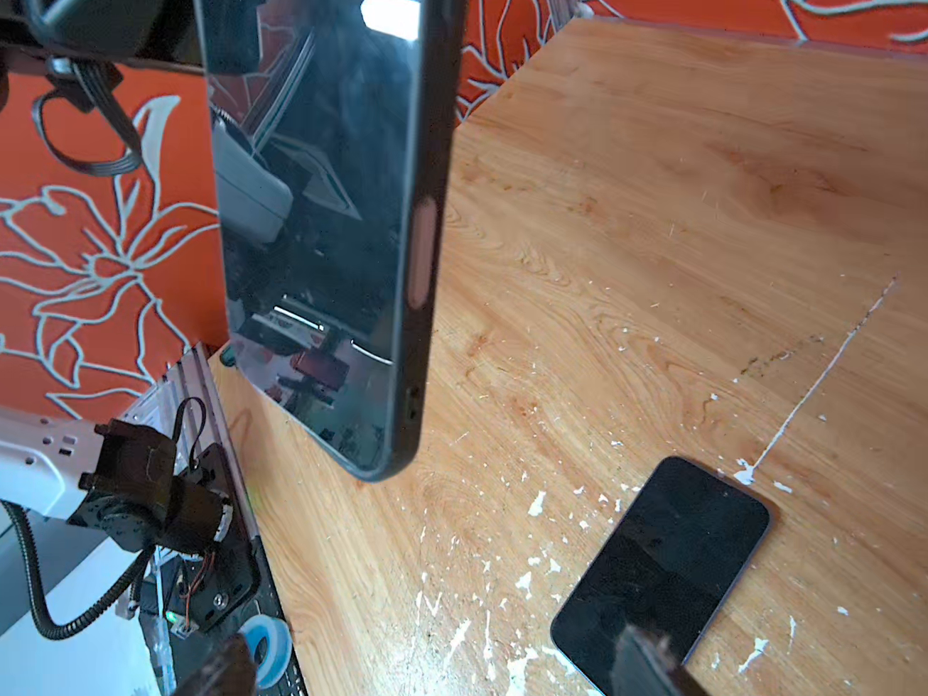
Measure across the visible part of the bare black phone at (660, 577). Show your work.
Physical size ≈ 14.7 cm
Endpoints: (590, 683), (726, 481)
Apparent size = √((726 - 590)² + (683 - 481)²) = 244 px
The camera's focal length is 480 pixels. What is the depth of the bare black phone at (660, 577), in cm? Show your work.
Depth = focal length · physical size / apparent size = 480 · 14.7 / 244 = 28.9 cm
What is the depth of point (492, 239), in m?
0.542
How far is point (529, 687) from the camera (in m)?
0.312
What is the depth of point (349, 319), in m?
0.097
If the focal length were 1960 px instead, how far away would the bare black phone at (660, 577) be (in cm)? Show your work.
Depth = focal length · physical size / apparent size = 1960 · 14.7 / 244 = 118.1 cm
